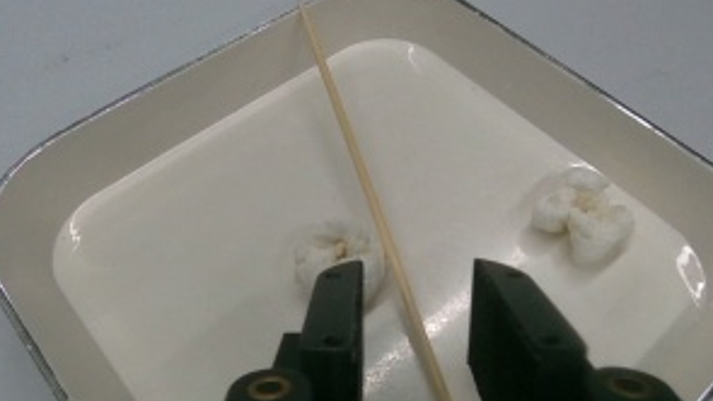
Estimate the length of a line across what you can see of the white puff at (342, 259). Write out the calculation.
True size ≈ 2.3 cm
Edge pixels: (295, 252), (385, 267)
Apparent size = √((385 - 295)² + (267 - 252)²) = 91 px
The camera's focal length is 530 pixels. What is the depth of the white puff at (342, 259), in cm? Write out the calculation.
Distance = focal length · true size / apparent size = 530 · 2.3 / 91 = 13.4 cm
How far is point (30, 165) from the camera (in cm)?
13.1
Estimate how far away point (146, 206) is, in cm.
14.6
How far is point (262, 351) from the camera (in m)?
0.126
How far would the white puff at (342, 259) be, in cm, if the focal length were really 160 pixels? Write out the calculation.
Distance = focal length · true size / apparent size = 160 · 2.3 / 91 = 4.0 cm
